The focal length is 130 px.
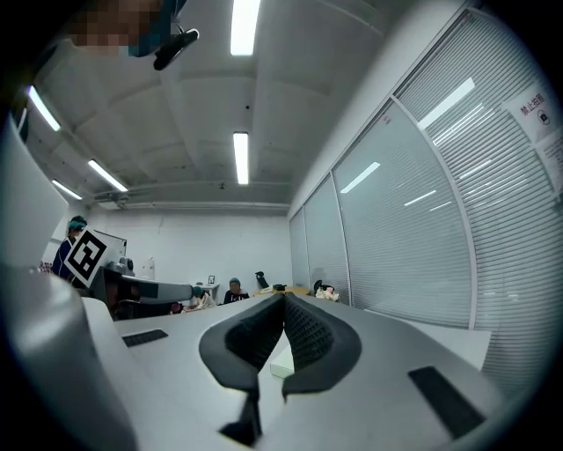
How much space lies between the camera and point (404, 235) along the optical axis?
804 mm

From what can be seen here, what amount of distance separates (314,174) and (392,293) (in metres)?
2.14

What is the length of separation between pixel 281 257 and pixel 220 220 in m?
2.15

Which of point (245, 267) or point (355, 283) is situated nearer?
point (355, 283)

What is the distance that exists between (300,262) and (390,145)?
8.811 feet

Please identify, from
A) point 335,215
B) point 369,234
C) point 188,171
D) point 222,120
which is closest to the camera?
point 369,234

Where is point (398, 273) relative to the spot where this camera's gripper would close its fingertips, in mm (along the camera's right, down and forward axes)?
(908, 290, 710)

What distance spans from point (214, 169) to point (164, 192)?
2.05 meters

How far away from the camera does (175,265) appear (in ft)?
10.68

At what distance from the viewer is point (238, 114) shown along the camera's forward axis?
2076mm

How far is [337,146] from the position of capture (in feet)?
5.22

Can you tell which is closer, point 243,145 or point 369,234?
point 369,234

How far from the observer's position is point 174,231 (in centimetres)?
353.7

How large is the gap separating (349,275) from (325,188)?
1.29 meters

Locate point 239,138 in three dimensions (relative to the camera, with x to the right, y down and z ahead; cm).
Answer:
(-64.3, -135.2, 172.7)

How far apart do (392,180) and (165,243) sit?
5.26 metres

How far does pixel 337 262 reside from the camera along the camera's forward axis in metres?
1.64

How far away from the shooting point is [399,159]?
796 millimetres

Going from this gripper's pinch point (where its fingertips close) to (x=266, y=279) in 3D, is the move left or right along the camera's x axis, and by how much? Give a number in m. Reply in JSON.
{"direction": "left", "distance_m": 0.454}

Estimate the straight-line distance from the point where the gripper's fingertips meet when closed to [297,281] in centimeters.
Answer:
330.4

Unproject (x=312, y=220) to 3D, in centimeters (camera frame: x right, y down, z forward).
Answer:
(55.1, -15.7, 241.9)

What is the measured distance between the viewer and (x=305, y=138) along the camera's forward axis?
2.66 metres

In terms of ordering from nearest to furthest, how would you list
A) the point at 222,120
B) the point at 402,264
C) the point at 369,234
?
the point at 402,264 < the point at 369,234 < the point at 222,120

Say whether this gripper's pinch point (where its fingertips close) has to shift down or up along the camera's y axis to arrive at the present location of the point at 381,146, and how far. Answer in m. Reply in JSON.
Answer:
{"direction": "up", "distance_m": 0.811}

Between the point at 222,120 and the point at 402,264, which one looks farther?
the point at 222,120

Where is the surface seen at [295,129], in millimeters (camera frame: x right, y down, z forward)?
(263, -2112, 2459)

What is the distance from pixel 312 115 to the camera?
6.954 feet
